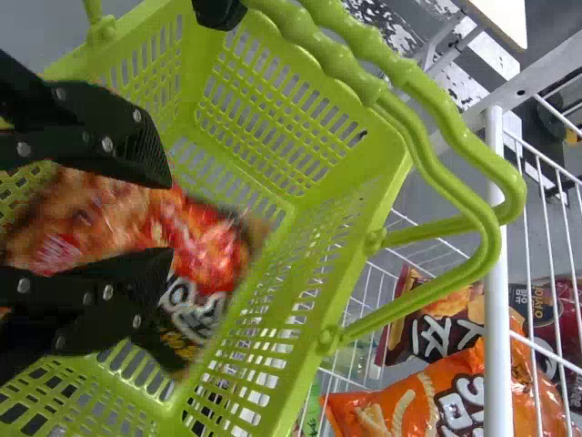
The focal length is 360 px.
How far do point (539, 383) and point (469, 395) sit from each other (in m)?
0.07

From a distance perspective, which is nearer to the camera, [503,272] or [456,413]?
[503,272]

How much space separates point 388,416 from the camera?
371 mm

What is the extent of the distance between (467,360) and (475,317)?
0.07 metres

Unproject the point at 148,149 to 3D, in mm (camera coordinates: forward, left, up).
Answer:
(155, 63, 29)

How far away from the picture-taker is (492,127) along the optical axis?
0.26 m

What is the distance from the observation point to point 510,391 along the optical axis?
167 mm

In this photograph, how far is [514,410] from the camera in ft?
1.10

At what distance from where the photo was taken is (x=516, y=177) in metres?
0.15

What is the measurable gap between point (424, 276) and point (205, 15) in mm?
477

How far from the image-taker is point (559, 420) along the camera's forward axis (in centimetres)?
33.4

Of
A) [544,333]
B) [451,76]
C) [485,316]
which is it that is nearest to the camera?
[485,316]

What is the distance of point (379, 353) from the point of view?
49.6cm

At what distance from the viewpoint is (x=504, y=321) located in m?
0.18

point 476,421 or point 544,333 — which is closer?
point 476,421

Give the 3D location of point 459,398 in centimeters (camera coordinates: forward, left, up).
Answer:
(34.9, -16.2, -17.9)

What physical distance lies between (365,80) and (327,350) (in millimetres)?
155
